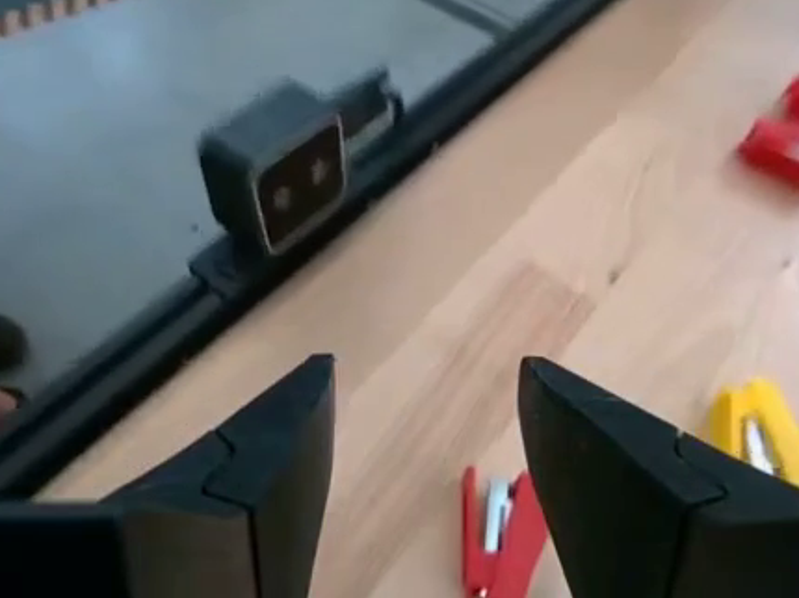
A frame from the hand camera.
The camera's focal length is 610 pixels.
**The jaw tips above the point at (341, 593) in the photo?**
Yes

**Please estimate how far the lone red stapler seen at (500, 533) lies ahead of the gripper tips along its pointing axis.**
Approx. 3.8cm

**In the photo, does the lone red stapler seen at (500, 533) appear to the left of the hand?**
No

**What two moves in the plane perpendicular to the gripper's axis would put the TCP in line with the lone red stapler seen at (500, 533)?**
Right by 2.5cm / down by 7.1cm

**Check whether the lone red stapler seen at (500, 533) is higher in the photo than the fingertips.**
No

